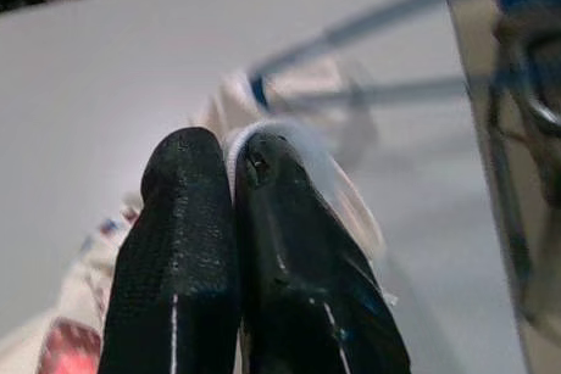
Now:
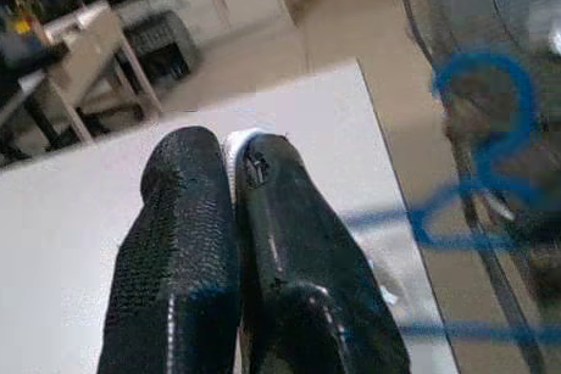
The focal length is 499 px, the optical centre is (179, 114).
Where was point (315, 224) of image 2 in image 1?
on the gripper
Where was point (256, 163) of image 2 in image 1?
on the gripper
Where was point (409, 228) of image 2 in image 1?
[466, 101]
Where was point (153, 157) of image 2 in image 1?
on the gripper
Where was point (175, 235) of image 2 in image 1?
on the gripper
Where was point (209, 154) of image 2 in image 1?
on the gripper
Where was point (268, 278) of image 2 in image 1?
on the gripper
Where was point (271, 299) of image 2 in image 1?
on the gripper
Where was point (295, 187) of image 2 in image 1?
on the gripper
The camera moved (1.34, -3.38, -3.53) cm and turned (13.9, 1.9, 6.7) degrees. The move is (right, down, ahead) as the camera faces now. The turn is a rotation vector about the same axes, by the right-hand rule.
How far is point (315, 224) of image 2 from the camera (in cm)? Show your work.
Same point in image 1: it moves with the camera, so can't triangulate
Estimated depth ~ 6.7 cm
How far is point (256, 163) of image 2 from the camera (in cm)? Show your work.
Same point in image 1: it moves with the camera, so can't triangulate
Estimated depth ~ 8.0 cm
